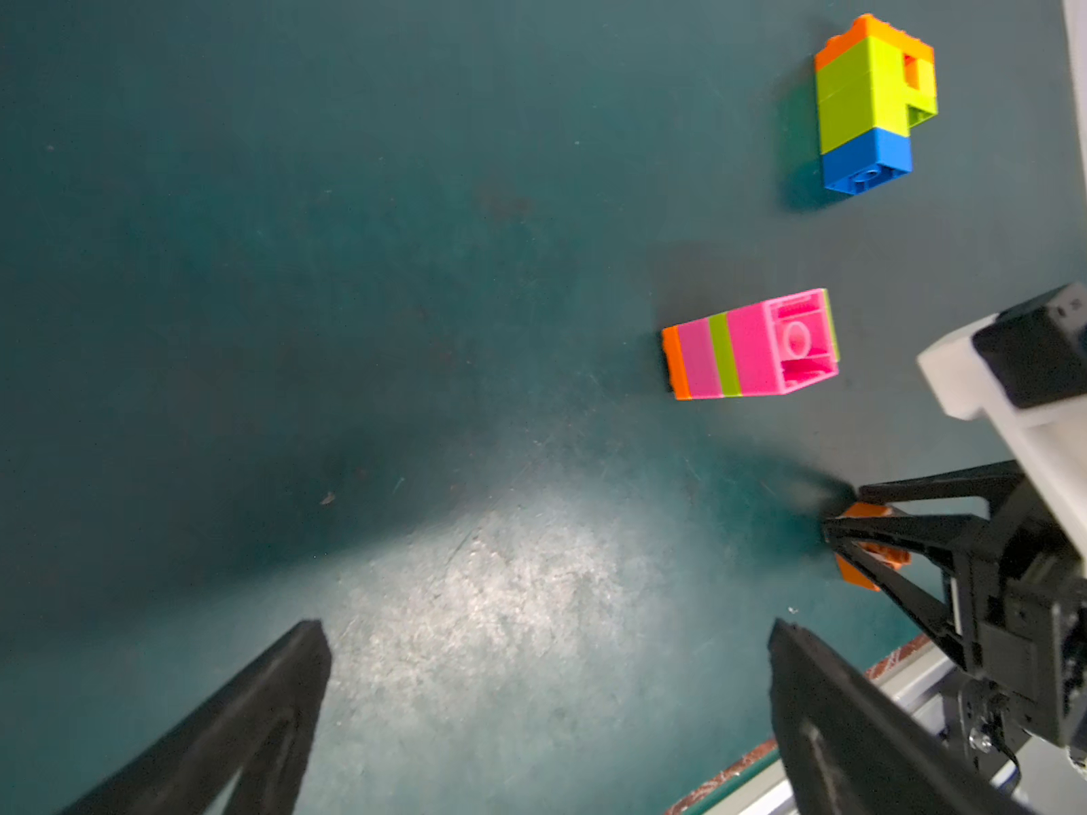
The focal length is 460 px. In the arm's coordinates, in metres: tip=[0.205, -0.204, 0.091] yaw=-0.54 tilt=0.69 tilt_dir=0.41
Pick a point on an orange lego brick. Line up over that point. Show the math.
Orange lego brick: at (670, 332)
Spot straight below the gripper: (459, 559)
Error right in the image: about 0.090 m
Error up in the image: about 0.085 m
Image right, in the arm's axes = (cos(yaw), sin(yaw)) = (cos(-0.54), sin(-0.54)) = (0.858, -0.514)
Image up, in the arm's axes = (-sin(yaw), cos(yaw)) = (0.514, 0.858)
Move = error right * image right + error up * image up = 0.090 * (0.858, -0.514) + 0.085 * (0.514, 0.858) = (0.121, 0.027) m
New position = tip + move = (0.205, -0.204) + (0.121, 0.027) = (0.326, -0.177) m
Distance to move = sqrt(0.121^2 + 0.027^2) = 0.124 m
Already lined up (within 0.02 m)? 0.124 >= 0.02, so no
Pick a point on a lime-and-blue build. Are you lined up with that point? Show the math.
Lime-and-blue build: at (874, 63)
Spot straight below the gripper: (459, 559)
Error right in the image: about 0.208 m
Error up in the image: about 0.224 m
Image right, in the arm's axes = (cos(yaw), sin(yaw)) = (cos(-0.54), sin(-0.54)) = (0.858, -0.514)
Image up, in the arm's axes = (-sin(yaw), cos(yaw)) = (0.514, 0.858)
Move = error right * image right + error up * image up = 0.208 * (0.858, -0.514) + 0.224 * (0.514, 0.858) = (0.294, 0.085) m
New position = tip + move = (0.205, -0.204) + (0.294, 0.085) = (0.499, -0.119) m
Distance to move = sqrt(0.294^2 + 0.085^2) = 0.306 m
Lined up (within 0.02 m)? 0.306 >= 0.02, so no
